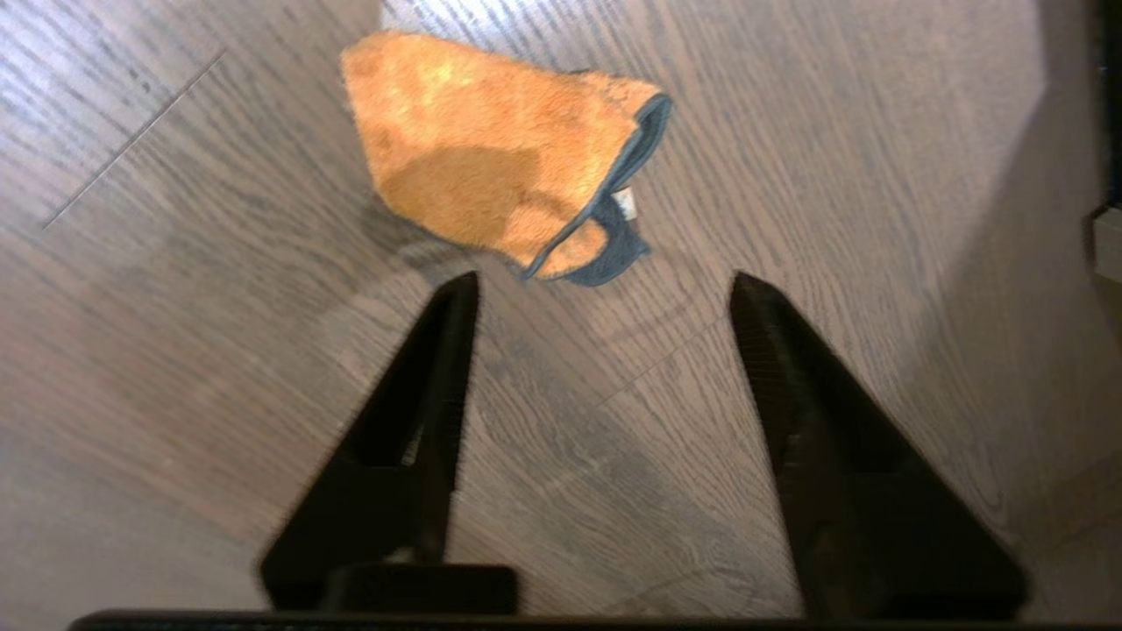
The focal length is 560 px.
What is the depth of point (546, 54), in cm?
27.6
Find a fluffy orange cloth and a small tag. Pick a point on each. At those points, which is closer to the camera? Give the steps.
Fluffy orange cloth: pixel (496, 134), depth ≈ 24.6 cm
Small tag: pixel (628, 207), depth ≈ 32.2 cm
Depths: 24.6 < 32.2
Closer: fluffy orange cloth
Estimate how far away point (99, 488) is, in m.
0.345
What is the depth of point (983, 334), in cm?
44.2
